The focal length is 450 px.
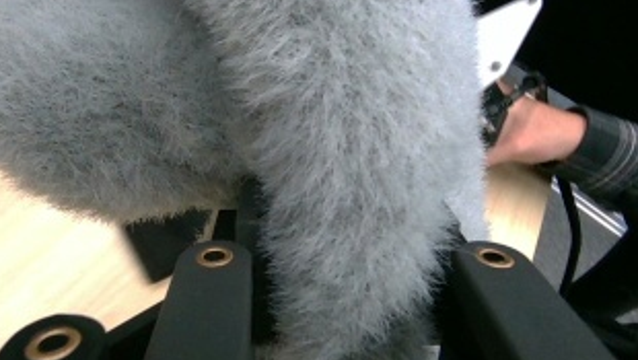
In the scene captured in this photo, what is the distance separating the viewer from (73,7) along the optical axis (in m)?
0.079

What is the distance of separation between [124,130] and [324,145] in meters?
0.040

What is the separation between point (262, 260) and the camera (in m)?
0.078

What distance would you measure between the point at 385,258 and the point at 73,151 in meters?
0.062

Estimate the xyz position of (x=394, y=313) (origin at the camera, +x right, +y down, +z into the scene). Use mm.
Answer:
(12, 22, 76)

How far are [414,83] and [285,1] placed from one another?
25 mm

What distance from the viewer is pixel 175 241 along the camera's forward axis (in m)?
0.301

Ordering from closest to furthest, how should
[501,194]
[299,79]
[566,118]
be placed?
[299,79], [566,118], [501,194]

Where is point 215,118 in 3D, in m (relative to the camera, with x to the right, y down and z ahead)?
(-0.020, -0.012, 0.083)

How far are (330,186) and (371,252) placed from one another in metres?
0.013

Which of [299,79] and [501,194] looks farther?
[501,194]

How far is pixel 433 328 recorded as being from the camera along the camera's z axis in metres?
0.079

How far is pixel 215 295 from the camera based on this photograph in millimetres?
64

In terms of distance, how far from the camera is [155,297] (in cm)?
29.2

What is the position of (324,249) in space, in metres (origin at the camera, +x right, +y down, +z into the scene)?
(0.001, 0.011, 0.074)

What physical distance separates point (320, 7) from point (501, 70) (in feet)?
0.911

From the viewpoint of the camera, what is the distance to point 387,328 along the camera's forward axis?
0.251 ft

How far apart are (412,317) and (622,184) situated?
17.01 inches

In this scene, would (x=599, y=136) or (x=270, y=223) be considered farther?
(x=599, y=136)

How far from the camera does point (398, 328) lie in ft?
0.252

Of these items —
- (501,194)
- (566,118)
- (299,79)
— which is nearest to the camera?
(299,79)

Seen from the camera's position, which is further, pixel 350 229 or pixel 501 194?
pixel 501 194

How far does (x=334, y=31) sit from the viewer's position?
0.070 metres
